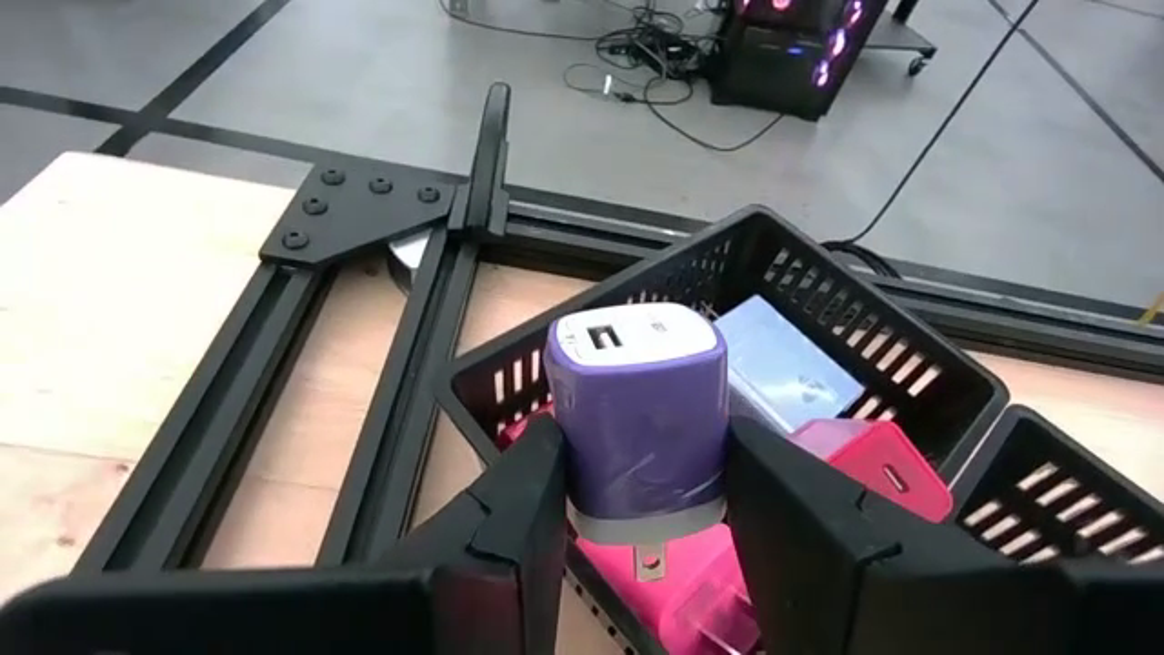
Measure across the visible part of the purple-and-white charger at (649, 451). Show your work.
Actual size ≈ 4.1 cm
Edges: (627, 303), (664, 543)
Size in pixels = sqrt((664 - 627)^2 + (543 - 303)^2) = 243 px
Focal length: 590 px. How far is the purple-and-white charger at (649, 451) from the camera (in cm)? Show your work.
Depth = focal length * actual size / size in pixels = 590 * 4.1 / 243 = 10.0 cm
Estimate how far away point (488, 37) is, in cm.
220.4
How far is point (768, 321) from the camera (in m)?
0.226
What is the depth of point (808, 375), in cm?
21.2
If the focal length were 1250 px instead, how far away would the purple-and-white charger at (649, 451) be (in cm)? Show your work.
Depth = focal length * actual size / size in pixels = 1250 * 4.1 / 243 = 21.1 cm
